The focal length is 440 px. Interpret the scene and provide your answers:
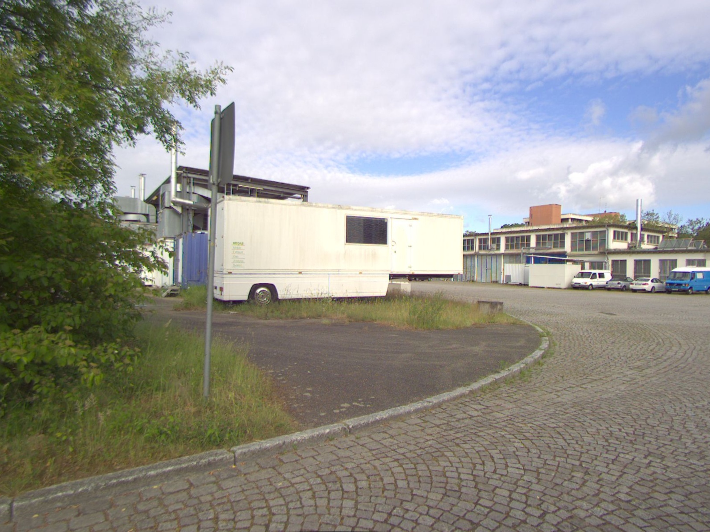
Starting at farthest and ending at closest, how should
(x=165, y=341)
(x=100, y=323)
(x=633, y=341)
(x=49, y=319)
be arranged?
(x=633, y=341), (x=165, y=341), (x=100, y=323), (x=49, y=319)

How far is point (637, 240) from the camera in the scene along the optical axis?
56544 mm

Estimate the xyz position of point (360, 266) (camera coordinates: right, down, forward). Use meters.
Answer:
(0.16, 0.02, 16.54)

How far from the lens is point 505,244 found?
64655mm

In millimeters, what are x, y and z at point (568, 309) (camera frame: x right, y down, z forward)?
(8858, 1746, 18580)

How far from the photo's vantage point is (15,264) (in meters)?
4.10

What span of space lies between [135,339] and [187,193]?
71.7 feet

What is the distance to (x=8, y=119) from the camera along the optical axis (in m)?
3.42

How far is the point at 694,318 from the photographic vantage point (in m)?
15.4

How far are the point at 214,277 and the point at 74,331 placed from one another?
9.86 m

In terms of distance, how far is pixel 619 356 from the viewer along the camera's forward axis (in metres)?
8.20

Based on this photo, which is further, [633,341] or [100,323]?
[633,341]

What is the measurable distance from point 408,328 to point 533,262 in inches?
1825

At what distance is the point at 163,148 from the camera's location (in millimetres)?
5622

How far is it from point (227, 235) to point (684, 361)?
11.9 meters

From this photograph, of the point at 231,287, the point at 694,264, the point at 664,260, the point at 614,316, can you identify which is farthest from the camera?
the point at 664,260

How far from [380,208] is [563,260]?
39.5m

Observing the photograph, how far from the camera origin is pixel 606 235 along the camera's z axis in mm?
52832

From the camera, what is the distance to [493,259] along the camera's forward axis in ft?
218

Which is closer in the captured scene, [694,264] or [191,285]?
[191,285]

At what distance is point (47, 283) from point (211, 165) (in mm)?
2227

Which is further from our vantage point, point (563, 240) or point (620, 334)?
point (563, 240)

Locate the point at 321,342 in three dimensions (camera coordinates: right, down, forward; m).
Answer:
(-0.63, 1.39, 8.18)
